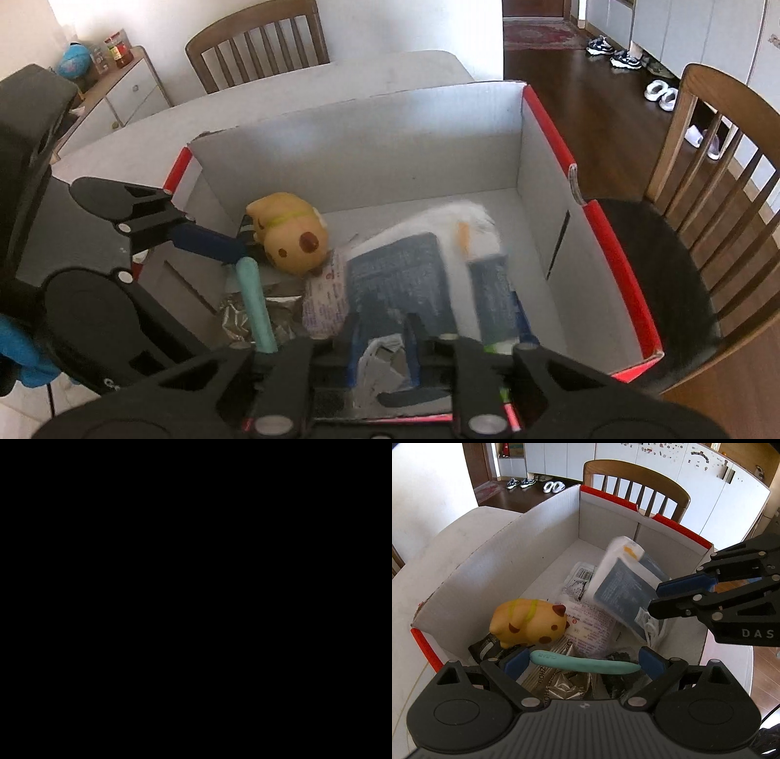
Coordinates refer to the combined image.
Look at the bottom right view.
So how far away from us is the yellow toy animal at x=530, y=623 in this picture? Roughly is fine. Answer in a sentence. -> I'd say 16 centimetres.
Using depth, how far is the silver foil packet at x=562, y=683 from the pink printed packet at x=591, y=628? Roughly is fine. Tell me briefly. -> Somewhere around 6 centimetres.
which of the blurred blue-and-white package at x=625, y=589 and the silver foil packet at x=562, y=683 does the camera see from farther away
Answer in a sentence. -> The blurred blue-and-white package is further.
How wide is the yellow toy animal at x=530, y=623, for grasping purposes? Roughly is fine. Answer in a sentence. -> I'd estimate 5 centimetres.
